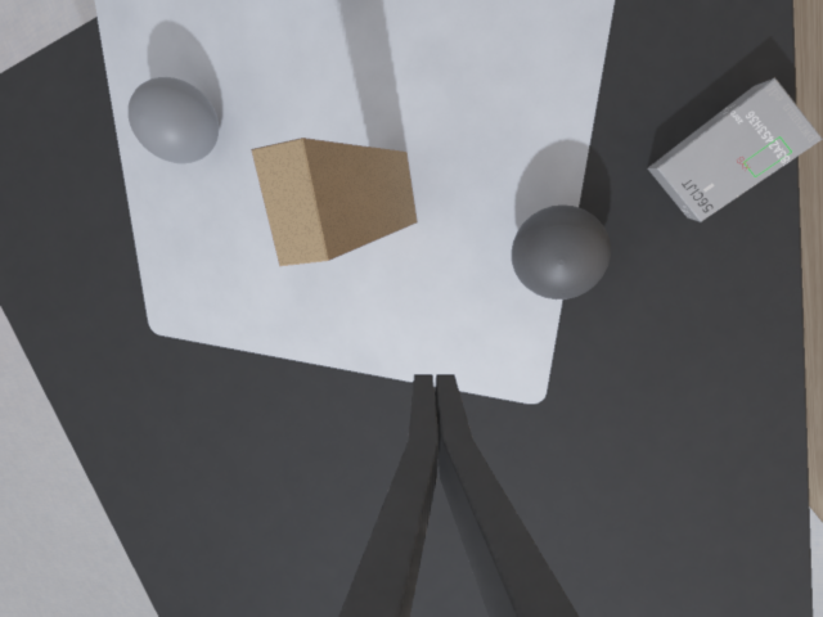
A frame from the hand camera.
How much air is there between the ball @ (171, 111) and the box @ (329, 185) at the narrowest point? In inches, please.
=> 5.3
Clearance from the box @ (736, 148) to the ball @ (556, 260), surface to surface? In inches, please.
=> 1.8
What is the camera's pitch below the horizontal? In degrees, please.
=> 66
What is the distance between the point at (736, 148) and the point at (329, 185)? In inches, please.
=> 9.7
